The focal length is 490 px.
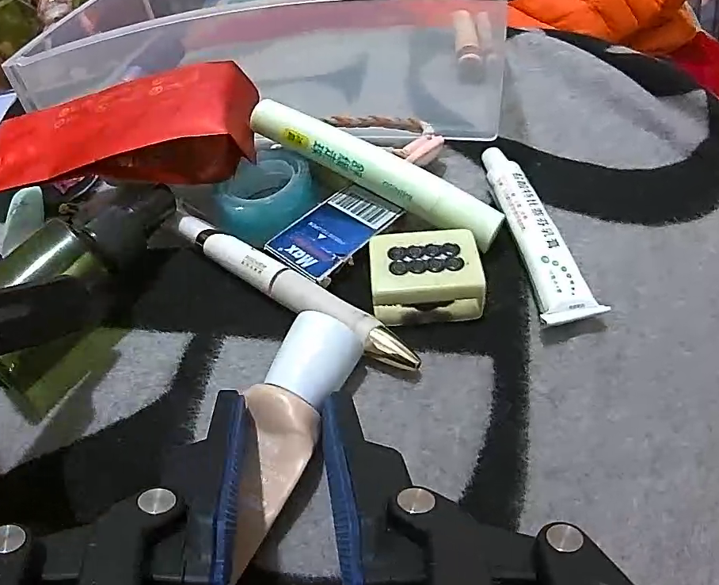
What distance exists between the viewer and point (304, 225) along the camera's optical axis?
6.92 inches

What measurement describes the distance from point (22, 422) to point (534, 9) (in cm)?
54.6

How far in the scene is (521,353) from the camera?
5.73 inches

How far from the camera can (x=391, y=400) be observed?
0.447ft

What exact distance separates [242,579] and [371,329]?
0.253 ft

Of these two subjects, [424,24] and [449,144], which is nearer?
[424,24]

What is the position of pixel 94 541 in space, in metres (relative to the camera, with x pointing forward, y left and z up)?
(0.061, 0.039, -0.039)

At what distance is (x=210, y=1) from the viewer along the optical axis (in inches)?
12.23

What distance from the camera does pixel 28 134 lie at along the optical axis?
177 mm

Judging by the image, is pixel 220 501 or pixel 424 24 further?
pixel 424 24

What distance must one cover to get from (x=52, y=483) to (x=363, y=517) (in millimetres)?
108

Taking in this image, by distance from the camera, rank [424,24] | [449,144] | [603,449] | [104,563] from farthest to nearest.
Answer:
[449,144] → [424,24] → [603,449] → [104,563]

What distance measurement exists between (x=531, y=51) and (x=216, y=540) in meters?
0.293

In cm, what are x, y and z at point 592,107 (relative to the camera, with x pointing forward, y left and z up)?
(22.8, -12.9, 9.6)

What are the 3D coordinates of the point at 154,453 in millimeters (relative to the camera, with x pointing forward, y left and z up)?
(130, 59, -48)

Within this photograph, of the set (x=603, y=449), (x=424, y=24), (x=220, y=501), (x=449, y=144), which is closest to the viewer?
(x=220, y=501)

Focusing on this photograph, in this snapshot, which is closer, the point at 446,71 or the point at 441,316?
the point at 441,316

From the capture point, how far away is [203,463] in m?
0.087

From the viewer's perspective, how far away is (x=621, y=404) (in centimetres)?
13.1

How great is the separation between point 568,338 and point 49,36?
0.308 metres

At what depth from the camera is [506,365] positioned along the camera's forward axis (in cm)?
14.2

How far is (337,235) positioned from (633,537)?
137 mm

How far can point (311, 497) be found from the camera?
0.119 m
